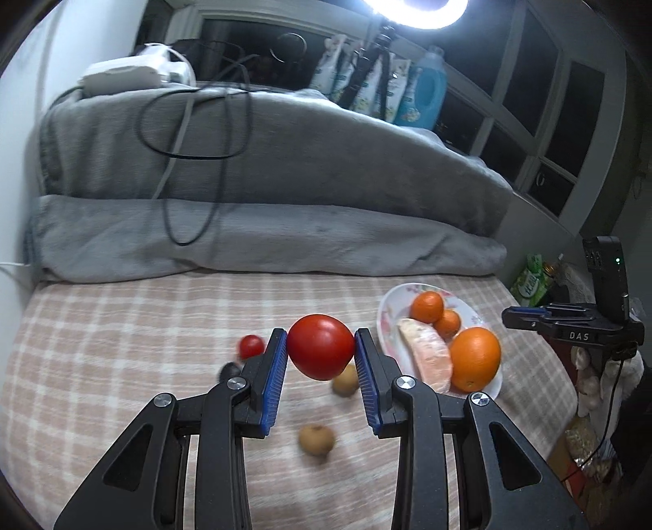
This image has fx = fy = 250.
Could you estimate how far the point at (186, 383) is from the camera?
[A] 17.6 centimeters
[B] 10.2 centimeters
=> A
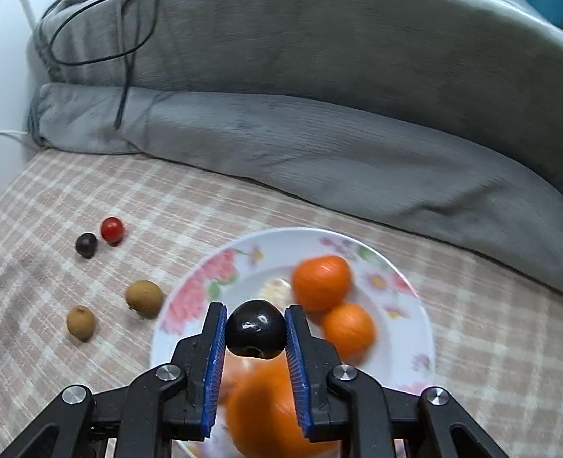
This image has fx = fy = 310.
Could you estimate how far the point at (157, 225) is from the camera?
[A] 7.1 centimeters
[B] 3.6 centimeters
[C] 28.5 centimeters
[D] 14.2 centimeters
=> C
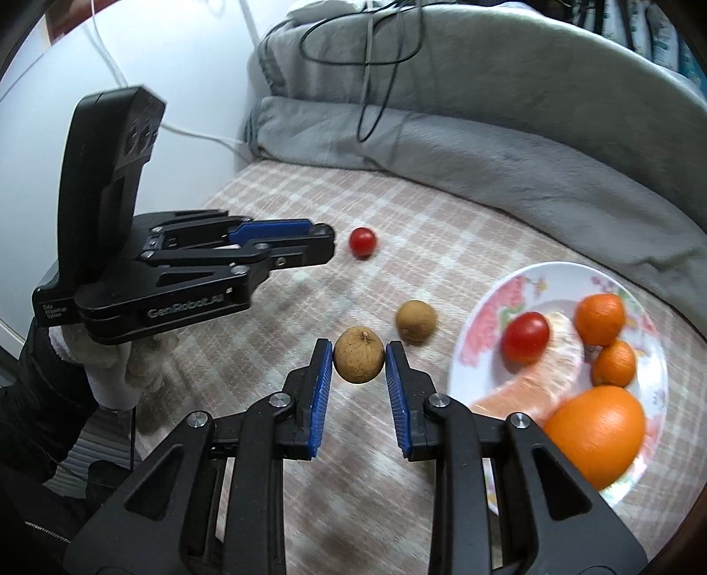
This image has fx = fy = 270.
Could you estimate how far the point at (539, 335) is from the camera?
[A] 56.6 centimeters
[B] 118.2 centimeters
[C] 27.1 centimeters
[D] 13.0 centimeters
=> D
